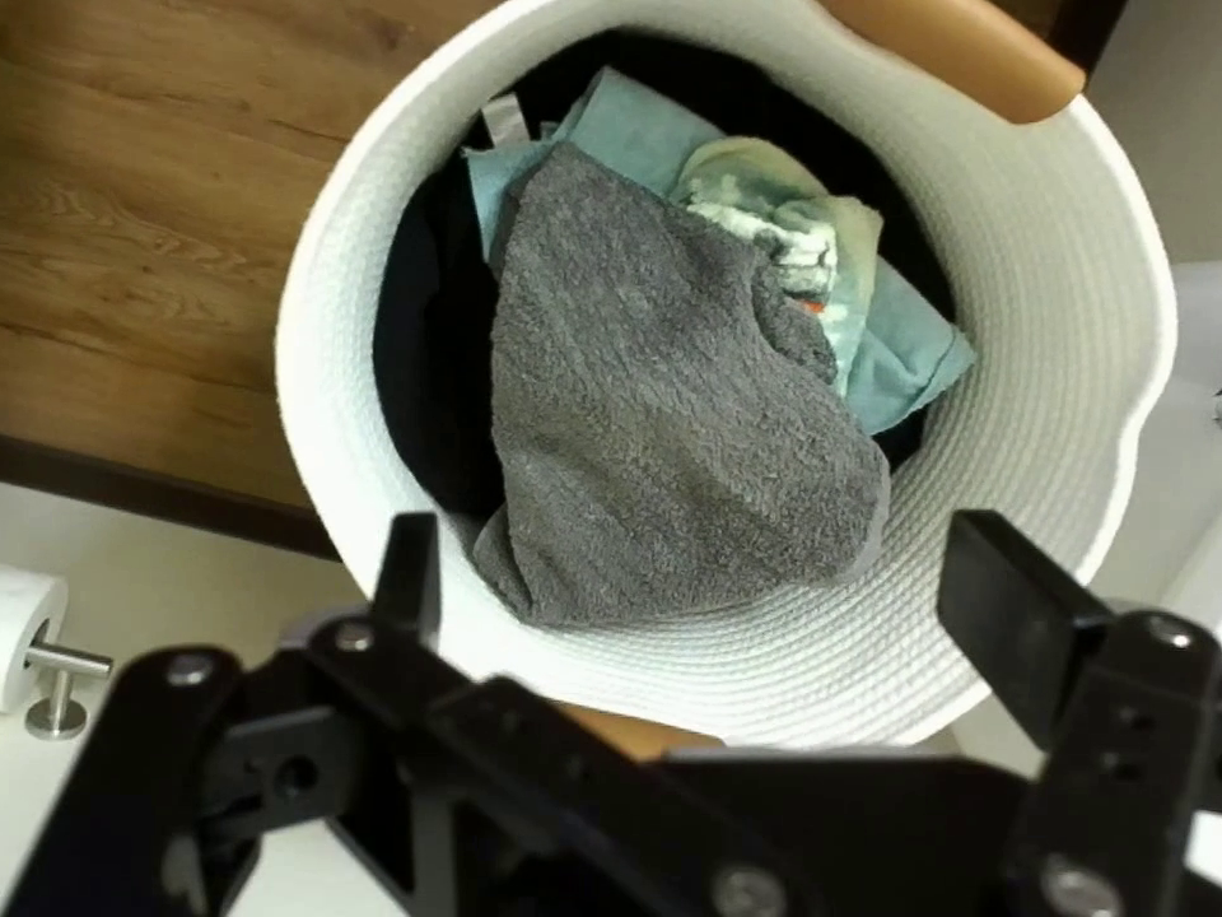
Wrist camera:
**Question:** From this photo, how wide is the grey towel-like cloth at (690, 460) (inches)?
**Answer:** ~7.1 in

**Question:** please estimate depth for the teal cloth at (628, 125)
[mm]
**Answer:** ~522 mm

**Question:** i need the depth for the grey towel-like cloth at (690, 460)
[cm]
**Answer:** ~48.2 cm

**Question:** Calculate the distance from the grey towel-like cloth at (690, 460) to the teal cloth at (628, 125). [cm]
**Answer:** ~19.4 cm

